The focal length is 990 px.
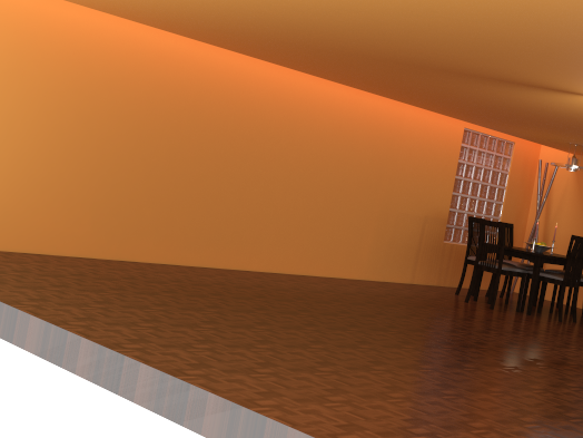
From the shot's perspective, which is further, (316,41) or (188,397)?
(316,41)

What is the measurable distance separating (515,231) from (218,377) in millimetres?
8161

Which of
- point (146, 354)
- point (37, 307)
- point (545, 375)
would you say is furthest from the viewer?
point (545, 375)

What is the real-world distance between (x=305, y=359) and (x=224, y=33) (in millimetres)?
2558

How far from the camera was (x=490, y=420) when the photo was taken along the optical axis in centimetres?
428

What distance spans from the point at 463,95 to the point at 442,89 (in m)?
0.21

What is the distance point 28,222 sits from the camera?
684 cm

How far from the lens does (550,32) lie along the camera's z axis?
4.46 m

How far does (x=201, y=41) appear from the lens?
7147 millimetres

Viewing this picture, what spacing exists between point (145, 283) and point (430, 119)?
15.0 feet

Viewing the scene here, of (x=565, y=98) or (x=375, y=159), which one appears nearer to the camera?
(x=565, y=98)

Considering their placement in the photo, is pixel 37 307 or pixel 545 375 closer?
pixel 37 307

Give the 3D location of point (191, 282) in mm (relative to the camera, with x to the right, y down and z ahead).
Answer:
(-706, 447, 6997)

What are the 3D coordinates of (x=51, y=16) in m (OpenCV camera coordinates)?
(-1.65, -1.40, 6.69)

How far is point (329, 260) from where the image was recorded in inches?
366

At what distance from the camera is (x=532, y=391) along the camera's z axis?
17.1ft

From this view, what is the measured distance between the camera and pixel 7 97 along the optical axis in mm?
6544

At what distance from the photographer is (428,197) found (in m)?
10.3

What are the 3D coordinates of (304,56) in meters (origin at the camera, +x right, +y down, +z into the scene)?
(0.09, -1.15, 6.92)

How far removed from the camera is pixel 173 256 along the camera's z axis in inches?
310

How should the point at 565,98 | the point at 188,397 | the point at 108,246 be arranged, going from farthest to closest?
the point at 108,246 > the point at 565,98 > the point at 188,397

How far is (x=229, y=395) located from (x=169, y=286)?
2791 millimetres

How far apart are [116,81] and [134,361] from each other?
3513 mm
